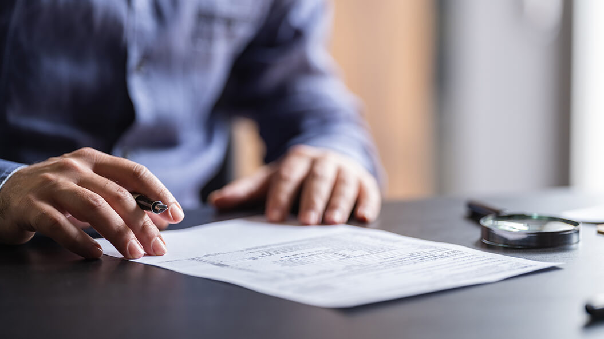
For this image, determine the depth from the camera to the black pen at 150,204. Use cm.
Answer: 66.3cm
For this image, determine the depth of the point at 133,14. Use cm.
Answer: 98.8cm
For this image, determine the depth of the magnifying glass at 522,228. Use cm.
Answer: 69.0cm
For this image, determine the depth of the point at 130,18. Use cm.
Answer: 98.7cm
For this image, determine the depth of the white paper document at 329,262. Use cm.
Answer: 62.1cm
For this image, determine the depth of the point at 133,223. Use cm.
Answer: 65.7cm
